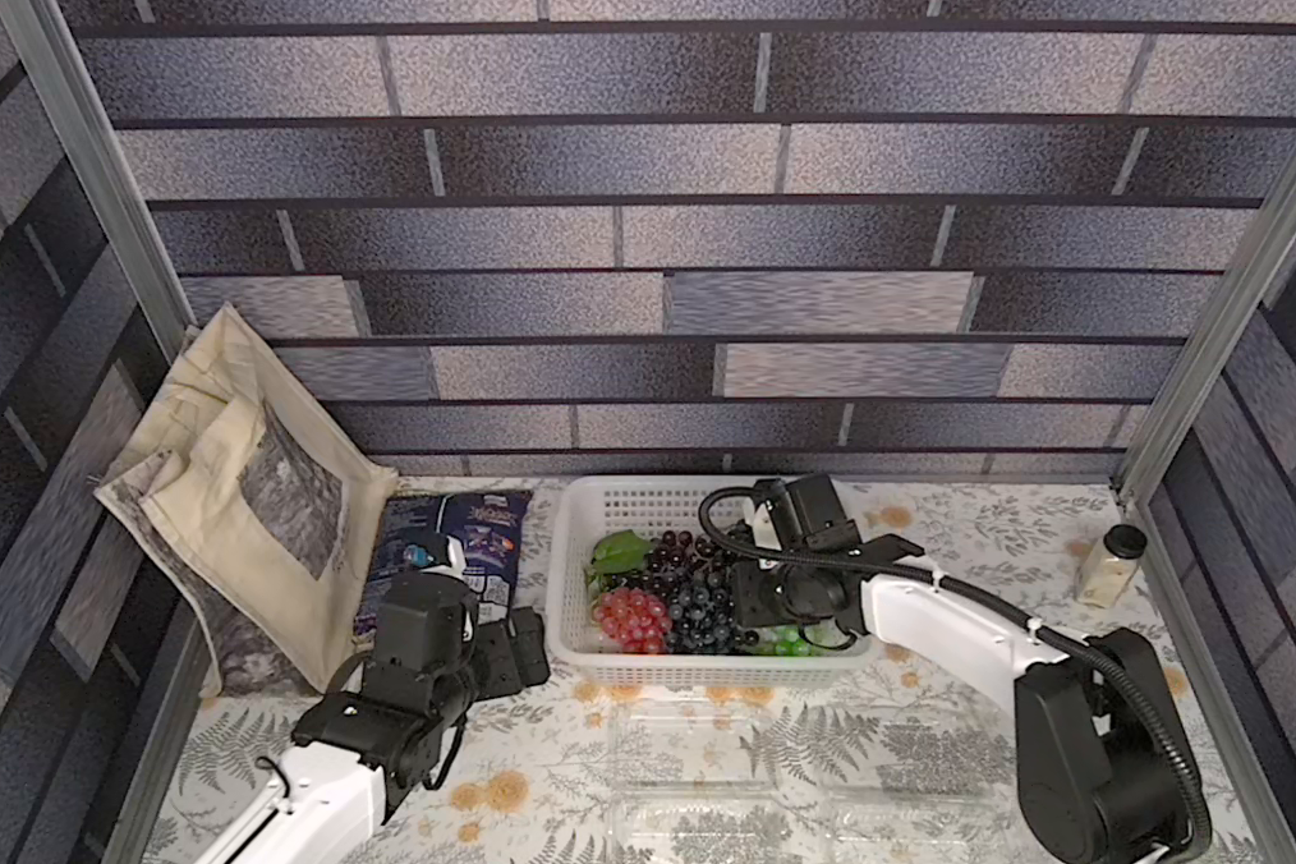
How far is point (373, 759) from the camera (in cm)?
58.1
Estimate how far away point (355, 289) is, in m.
1.06
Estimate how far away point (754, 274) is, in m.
1.05
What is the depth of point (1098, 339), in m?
1.12
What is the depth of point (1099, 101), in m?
0.91
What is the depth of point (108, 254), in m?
0.97
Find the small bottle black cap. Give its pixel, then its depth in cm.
(1115, 559), 104.3 cm
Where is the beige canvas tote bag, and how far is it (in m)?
(258, 513), 0.960 m
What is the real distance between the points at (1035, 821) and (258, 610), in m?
0.75
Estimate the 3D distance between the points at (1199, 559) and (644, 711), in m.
0.72
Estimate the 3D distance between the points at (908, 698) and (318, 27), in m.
0.89
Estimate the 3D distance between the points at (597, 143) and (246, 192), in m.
0.37
